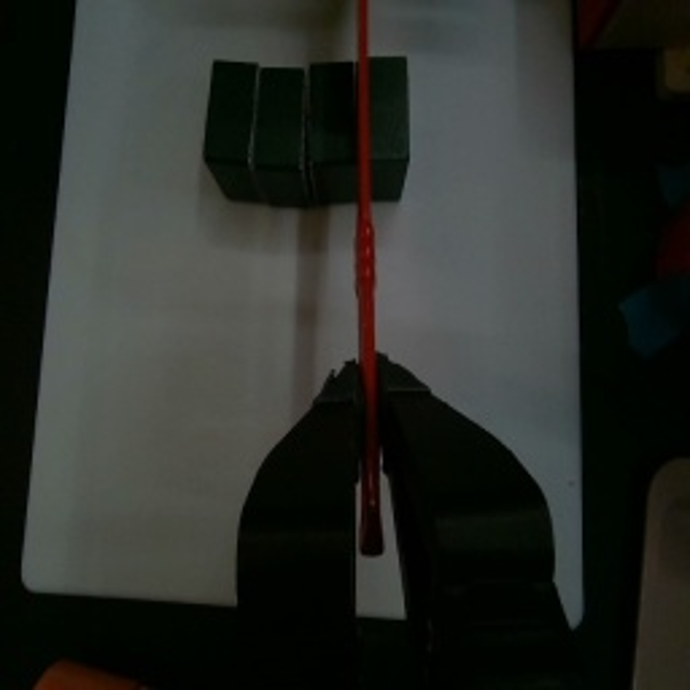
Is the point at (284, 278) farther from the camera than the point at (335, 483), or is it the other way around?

point at (284, 278)

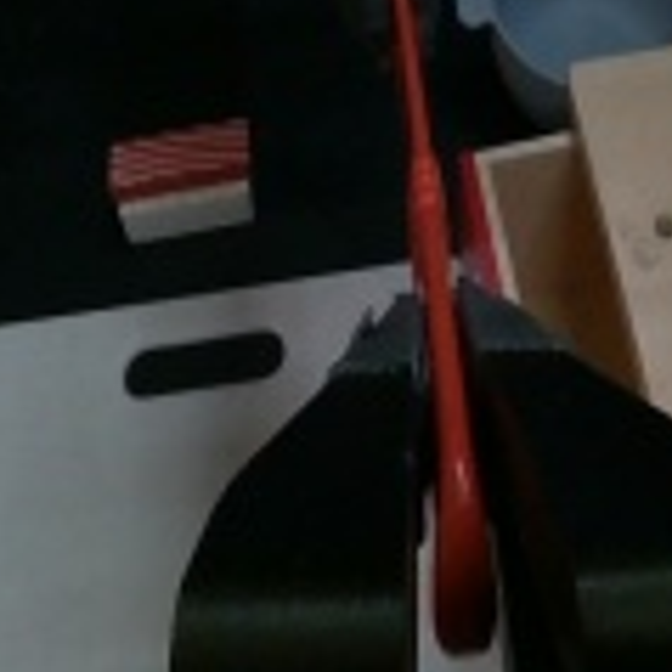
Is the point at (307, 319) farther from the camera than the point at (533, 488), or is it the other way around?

point at (307, 319)

